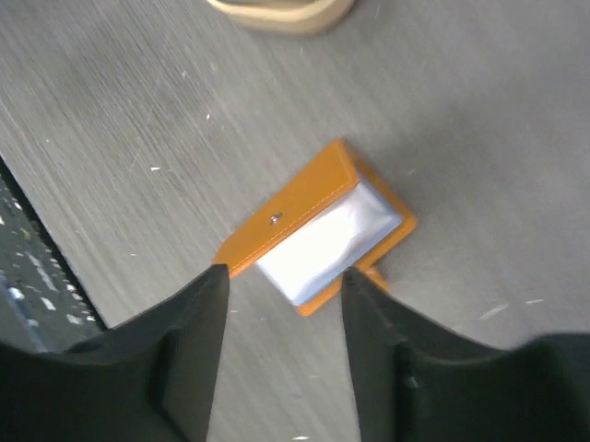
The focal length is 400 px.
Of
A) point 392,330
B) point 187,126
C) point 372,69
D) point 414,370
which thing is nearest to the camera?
point 414,370

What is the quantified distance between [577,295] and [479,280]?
2.25 inches

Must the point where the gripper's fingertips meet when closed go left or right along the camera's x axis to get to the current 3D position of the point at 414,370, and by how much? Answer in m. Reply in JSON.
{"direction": "right", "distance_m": 0.023}

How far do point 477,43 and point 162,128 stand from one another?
21.6 centimetres

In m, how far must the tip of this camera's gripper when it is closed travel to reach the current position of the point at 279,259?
0.107

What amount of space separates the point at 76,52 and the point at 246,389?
11.43 inches

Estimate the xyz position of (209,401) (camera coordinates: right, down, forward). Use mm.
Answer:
(-25, 53, 115)

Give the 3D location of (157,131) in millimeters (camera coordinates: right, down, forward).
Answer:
(-102, -66, 294)

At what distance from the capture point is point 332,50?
25.9cm

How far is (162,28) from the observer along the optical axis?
28.2 cm

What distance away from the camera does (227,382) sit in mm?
310

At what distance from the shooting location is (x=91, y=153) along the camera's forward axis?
30.9 cm

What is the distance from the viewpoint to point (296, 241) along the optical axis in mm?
252

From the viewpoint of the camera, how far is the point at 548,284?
24.9 cm

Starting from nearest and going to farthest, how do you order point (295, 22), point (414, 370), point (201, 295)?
point (414, 370)
point (201, 295)
point (295, 22)

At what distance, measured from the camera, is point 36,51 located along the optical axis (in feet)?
1.008

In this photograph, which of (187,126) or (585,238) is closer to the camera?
(585,238)

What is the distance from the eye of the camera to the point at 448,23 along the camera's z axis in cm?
24.2

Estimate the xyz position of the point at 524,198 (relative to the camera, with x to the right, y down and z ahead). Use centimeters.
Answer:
(14.1, -1.4, 24.5)

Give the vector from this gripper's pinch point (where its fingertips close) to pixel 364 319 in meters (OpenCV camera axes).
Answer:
(0.022, 0.005, -0.050)

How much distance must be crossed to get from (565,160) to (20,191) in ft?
1.325

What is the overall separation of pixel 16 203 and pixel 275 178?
0.229m

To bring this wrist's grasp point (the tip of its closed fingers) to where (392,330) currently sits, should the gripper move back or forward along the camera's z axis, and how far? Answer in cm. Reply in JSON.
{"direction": "back", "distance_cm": 6.5}

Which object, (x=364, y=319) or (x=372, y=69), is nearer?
(x=364, y=319)

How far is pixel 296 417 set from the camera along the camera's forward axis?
0.988ft

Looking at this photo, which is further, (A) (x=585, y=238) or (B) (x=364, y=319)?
(A) (x=585, y=238)

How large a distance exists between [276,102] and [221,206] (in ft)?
0.273
